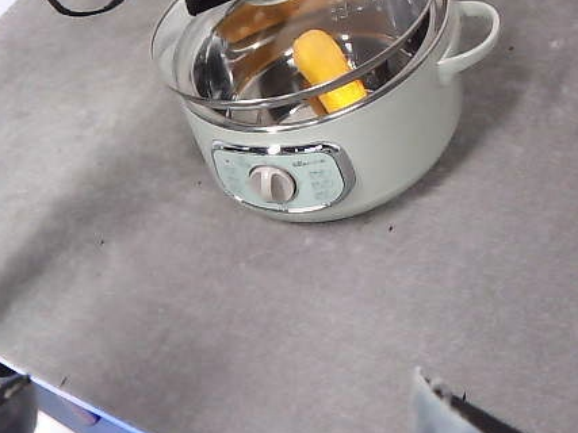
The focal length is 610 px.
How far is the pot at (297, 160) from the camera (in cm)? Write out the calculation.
True size ≈ 25.1 cm
Edges: (195, 138), (494, 11)
Size in pixels = √((494 - 195)² + (138 - 11)²) = 325 px
Depth = focal length × true size / size in pixels = 610 × 25.1 / 325 = 47.1 cm
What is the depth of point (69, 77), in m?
0.82
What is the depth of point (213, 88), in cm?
56.8
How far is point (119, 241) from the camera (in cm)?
63.1
